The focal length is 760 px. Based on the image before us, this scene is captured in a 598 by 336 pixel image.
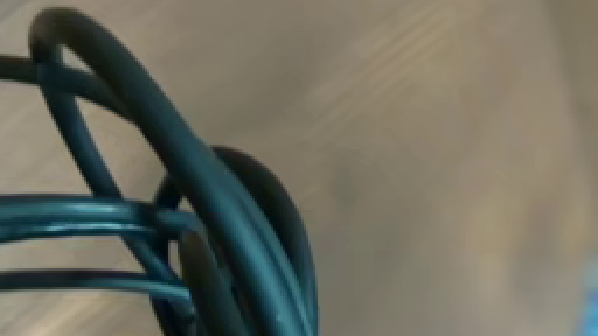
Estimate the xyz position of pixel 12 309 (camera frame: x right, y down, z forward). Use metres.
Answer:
(-0.100, 0.050, 0.261)

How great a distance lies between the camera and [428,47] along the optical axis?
0.587m

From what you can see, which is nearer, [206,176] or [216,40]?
[206,176]

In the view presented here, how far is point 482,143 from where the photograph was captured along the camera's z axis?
651 mm

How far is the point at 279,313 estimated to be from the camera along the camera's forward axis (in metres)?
0.086

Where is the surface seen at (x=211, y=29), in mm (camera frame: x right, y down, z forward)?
(-42, -65, 375)

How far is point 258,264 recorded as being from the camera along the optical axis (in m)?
0.088

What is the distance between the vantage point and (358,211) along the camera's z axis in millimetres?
468

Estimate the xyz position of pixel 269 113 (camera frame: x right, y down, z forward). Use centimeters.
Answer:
(-1.5, -2.8, 40.5)

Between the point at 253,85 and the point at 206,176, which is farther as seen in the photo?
the point at 253,85

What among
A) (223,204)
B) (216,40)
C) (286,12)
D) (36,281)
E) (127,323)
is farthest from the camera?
(286,12)

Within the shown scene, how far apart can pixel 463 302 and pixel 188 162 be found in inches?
20.27

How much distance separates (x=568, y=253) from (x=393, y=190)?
1.318 feet

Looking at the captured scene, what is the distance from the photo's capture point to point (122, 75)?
0.331 ft

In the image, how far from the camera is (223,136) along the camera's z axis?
0.371 m

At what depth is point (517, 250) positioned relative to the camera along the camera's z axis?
691mm

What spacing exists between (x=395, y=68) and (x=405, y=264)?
135 mm

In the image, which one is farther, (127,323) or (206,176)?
(127,323)

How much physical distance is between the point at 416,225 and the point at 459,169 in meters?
0.096

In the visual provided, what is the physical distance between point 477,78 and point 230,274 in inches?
23.73

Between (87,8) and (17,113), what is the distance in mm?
58

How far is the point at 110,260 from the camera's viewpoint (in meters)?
0.300

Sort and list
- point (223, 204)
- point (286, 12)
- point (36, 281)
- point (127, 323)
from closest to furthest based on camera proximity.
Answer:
1. point (223, 204)
2. point (36, 281)
3. point (127, 323)
4. point (286, 12)
